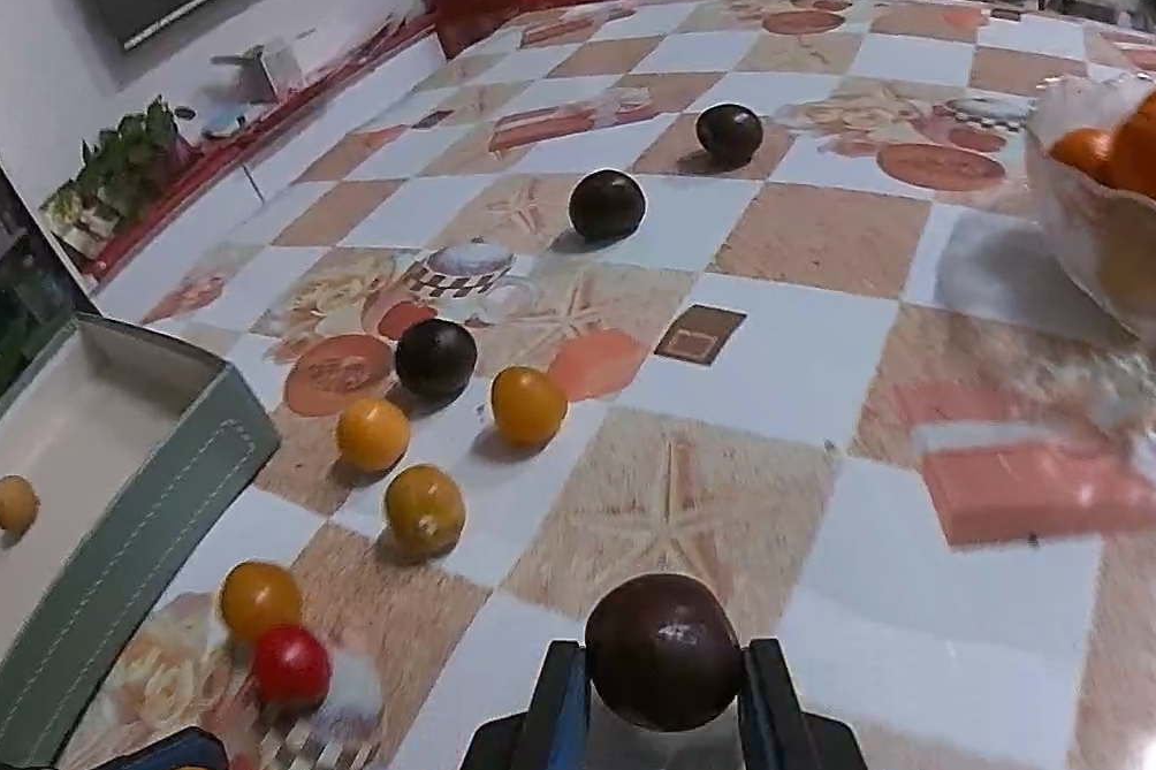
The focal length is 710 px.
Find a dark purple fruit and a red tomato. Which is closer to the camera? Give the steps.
Dark purple fruit: at (661, 638), depth ≈ 11.1 cm
Red tomato: at (289, 669), depth ≈ 14.3 cm
Compare the depths: 11.1 < 14.3
Answer: dark purple fruit
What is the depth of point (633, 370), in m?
0.20
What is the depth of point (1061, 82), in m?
0.18
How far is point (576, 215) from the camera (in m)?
0.24
